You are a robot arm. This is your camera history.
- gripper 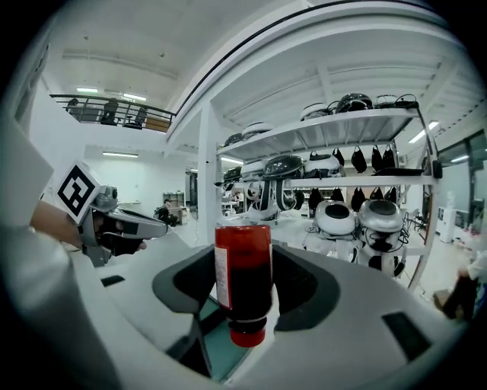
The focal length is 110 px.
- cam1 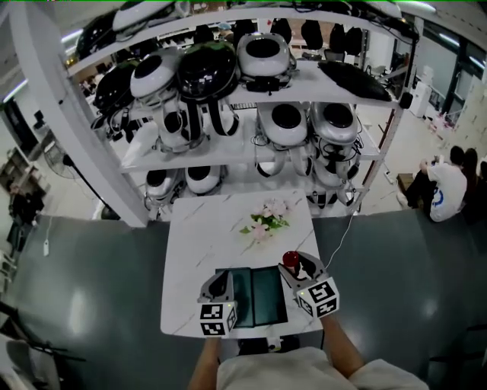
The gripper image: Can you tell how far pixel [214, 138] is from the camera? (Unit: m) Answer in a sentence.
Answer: Pixel [214, 138] is at a depth of 1.46 meters.
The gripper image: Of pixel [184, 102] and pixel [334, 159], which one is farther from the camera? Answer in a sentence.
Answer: Out of pixel [334, 159] and pixel [184, 102], the one further from the camera is pixel [184, 102].
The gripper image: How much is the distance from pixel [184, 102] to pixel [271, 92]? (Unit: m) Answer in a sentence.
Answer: The actual distance between pixel [184, 102] and pixel [271, 92] is close to 2.77 meters.
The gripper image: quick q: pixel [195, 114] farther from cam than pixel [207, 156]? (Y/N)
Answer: Y
